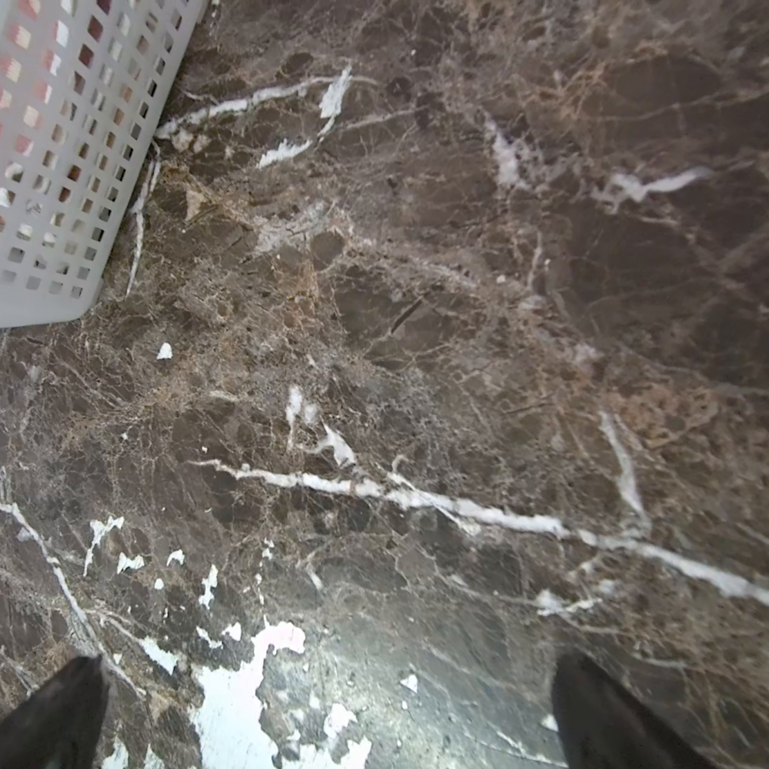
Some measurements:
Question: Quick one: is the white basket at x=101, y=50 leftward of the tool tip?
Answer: yes

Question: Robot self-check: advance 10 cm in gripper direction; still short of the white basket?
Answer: yes

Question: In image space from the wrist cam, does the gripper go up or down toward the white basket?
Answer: up

